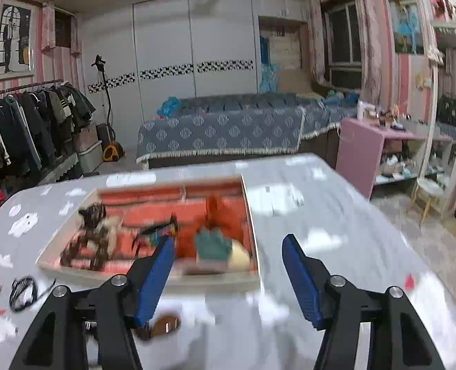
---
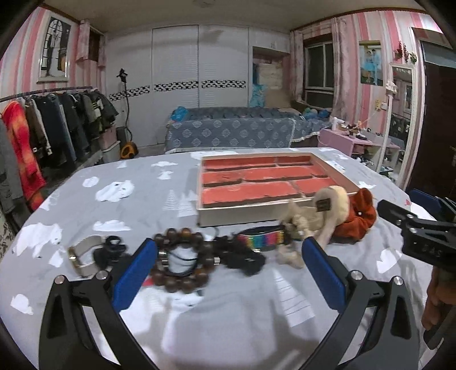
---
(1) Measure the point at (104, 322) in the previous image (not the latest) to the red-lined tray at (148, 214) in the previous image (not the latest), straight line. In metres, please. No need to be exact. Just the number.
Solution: 0.3
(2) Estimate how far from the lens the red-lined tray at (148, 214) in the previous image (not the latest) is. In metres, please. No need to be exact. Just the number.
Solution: 0.4
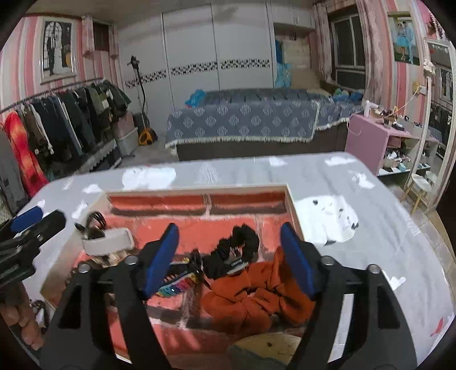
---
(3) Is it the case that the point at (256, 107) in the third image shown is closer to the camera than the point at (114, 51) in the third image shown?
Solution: yes
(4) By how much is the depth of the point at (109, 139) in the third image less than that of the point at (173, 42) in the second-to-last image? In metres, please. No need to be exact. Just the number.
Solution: 0.3
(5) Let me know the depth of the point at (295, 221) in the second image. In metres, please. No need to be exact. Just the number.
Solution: 0.2
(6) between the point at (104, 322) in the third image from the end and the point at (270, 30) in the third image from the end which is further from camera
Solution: point at (270, 30) in the third image from the end
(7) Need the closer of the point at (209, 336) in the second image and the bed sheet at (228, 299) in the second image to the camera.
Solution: point at (209, 336) in the second image
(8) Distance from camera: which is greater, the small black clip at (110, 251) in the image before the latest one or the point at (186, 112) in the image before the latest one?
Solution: point at (186, 112) in the image before the latest one
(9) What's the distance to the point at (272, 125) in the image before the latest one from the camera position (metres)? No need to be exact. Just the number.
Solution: 1.6
